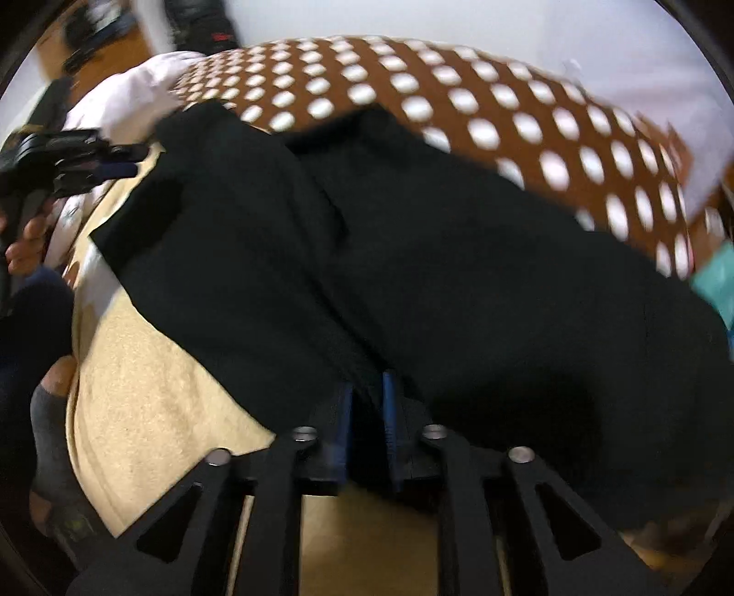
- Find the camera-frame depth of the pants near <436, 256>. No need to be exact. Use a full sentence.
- The range from the camera to the pants near <436, 256> is 14 cm.
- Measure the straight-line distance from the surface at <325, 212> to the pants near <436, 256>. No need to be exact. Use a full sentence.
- The direct distance between the surface at <325, 212> and the pants near <436, 256> works out to 7 cm.
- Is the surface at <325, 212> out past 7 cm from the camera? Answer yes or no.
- yes
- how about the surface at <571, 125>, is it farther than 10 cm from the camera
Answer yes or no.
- yes
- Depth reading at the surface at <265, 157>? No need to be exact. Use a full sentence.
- The scene depth at the surface at <265, 157> is 19 cm.
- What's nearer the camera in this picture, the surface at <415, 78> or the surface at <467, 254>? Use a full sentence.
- From the camera's viewpoint, the closer of the surface at <415, 78> and the surface at <467, 254> is the surface at <467, 254>.
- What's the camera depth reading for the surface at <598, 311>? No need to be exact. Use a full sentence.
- The distance between the lens and the surface at <598, 311> is 12 cm.
